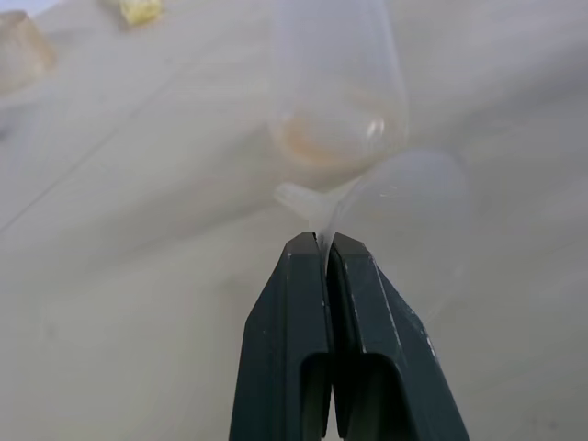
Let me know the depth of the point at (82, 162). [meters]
0.309 m
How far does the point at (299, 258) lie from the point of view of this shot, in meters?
0.075 m
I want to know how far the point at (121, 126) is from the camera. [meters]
0.326 m
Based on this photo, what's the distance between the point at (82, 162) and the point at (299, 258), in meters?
0.303 m
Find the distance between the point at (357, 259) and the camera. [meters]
0.074 m
